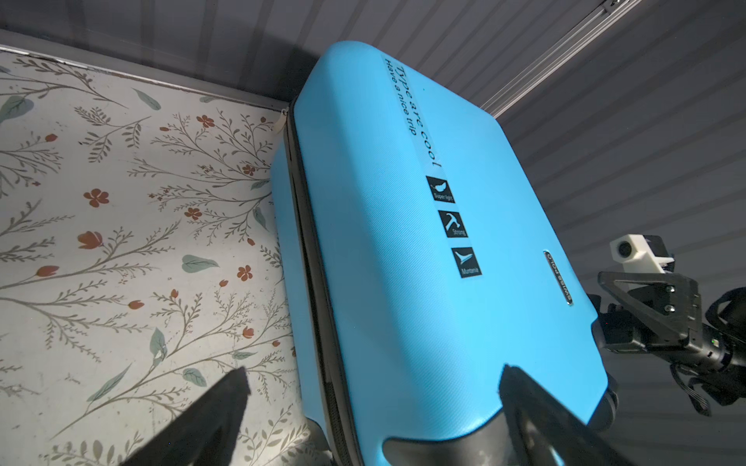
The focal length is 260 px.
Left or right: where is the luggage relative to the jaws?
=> right
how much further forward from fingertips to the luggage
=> 0.067 metres
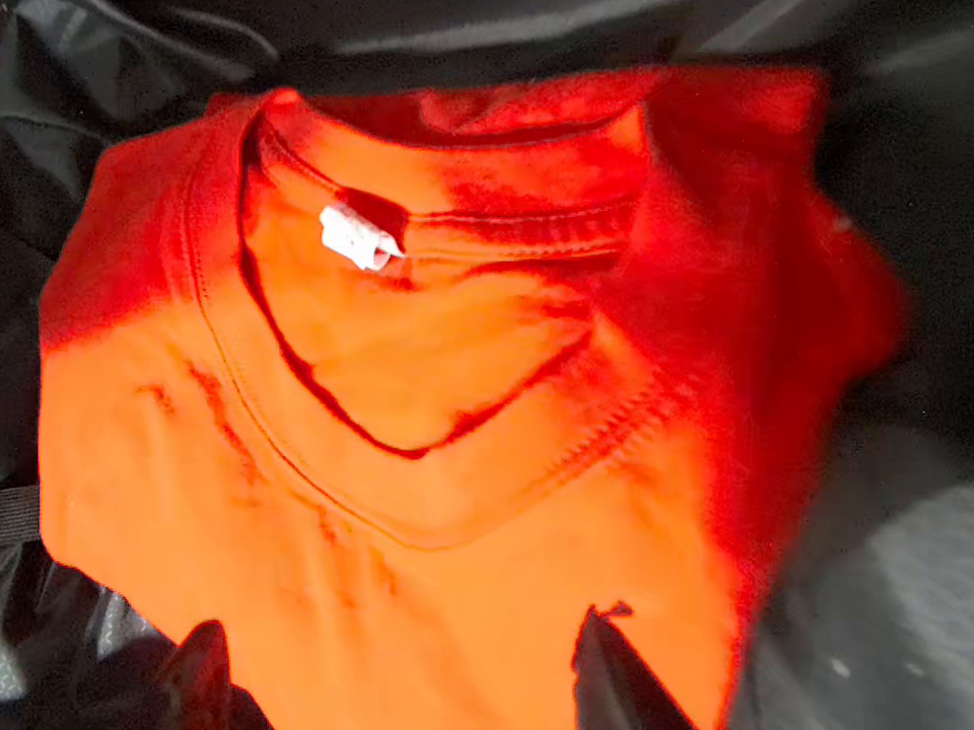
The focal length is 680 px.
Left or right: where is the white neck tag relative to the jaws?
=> left
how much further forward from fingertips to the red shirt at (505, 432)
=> 0.054 metres
